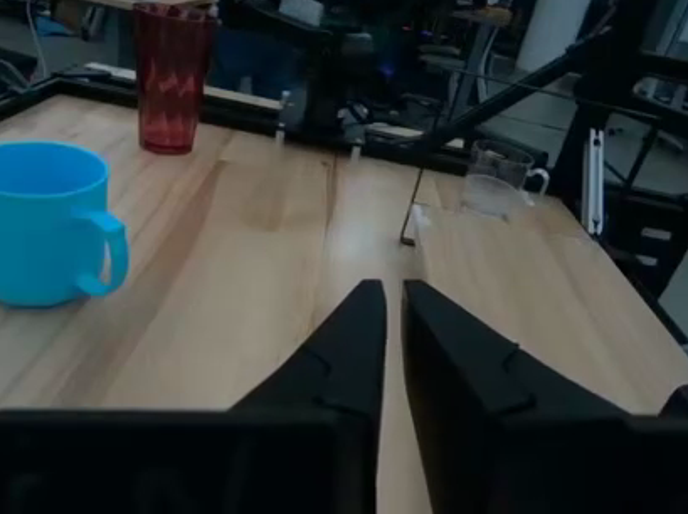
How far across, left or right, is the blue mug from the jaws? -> Centering the tool tip on the blue mug calls for a sideways translation of 20.2 cm to the left.
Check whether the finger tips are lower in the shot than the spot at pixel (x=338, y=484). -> No.
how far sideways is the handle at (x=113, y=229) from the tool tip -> The sideways correction needed to align the end effector with the handle at (x=113, y=229) is 16.2 cm to the left.
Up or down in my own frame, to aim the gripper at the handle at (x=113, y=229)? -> For pointing at the handle at (x=113, y=229), the required vertical shift in the gripper frame is down.
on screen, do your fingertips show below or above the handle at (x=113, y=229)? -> The fingertips appear below the handle at (x=113, y=229) in the image.
